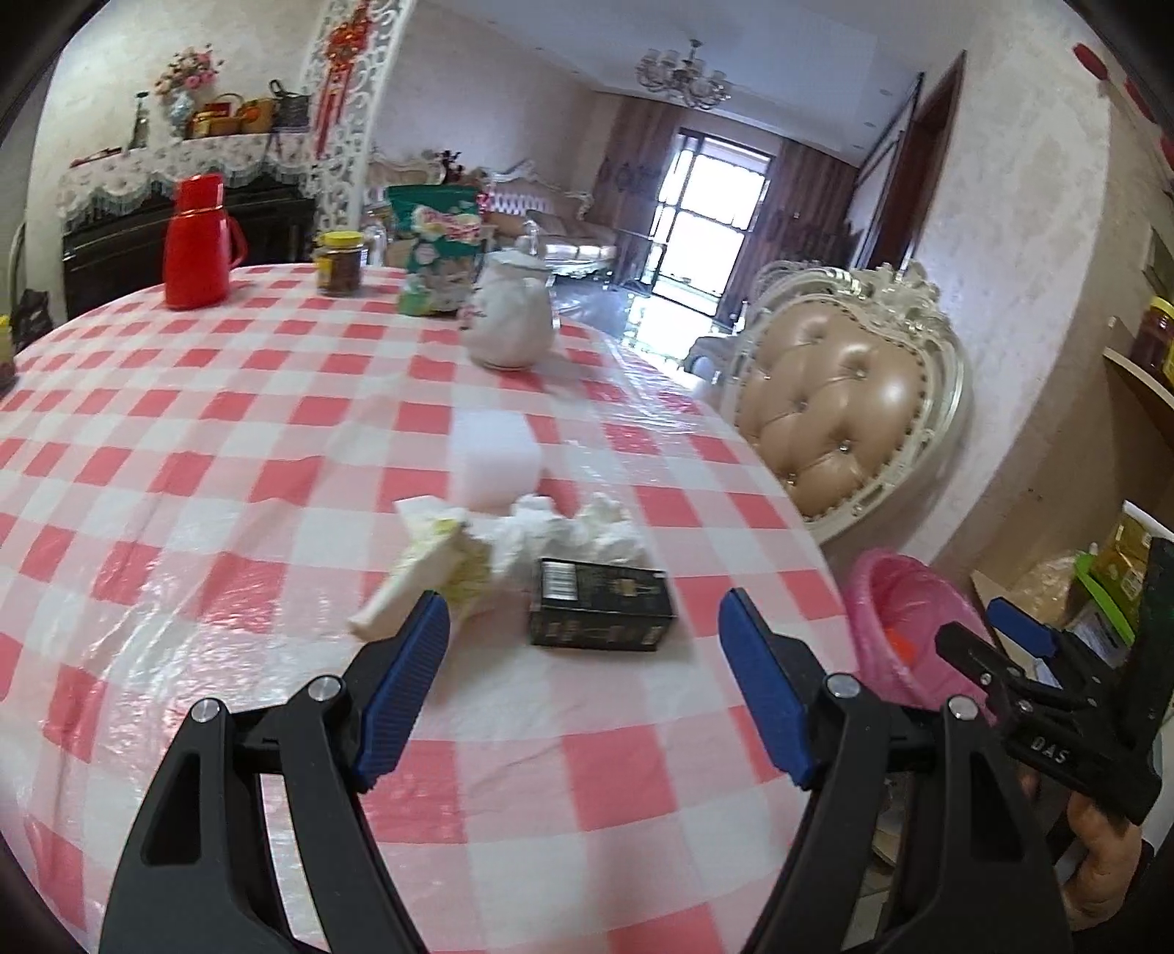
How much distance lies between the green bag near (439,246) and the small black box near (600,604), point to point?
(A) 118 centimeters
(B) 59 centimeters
B

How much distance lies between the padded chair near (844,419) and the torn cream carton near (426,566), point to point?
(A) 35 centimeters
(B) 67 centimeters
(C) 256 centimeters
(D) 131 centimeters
B

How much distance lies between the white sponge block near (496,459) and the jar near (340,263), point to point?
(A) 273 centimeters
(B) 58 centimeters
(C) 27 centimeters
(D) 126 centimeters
B

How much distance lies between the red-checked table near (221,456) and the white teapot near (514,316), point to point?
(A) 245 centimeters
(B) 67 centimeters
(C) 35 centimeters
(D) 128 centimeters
C

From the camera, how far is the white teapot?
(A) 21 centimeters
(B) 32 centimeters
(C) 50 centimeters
C

